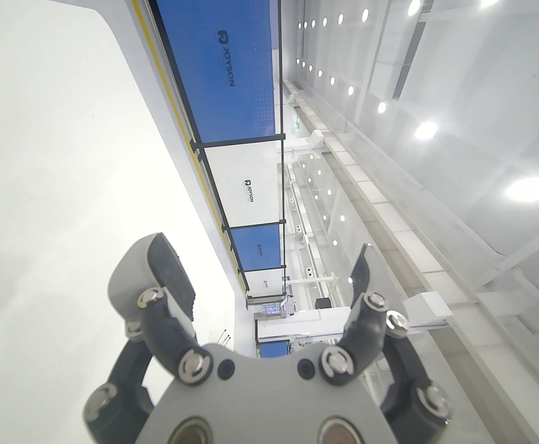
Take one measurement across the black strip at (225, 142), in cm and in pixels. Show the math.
Physical span ≈ 97.2 cm
Endpoints: (193, 146), (285, 136)
Apparent span = √((285 - 193)² + (146 - 136)²) = 93 px
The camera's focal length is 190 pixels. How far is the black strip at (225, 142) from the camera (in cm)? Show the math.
Depth = focal length × physical span / apparent span = 190 × 97.2 / 93 = 198.6 cm
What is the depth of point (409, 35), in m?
2.870
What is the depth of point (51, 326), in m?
0.174
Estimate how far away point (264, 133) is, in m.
2.178
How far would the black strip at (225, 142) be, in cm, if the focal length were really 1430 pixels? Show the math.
Depth = focal length × physical span / apparent span = 1430 × 97.2 / 93 = 1494.6 cm
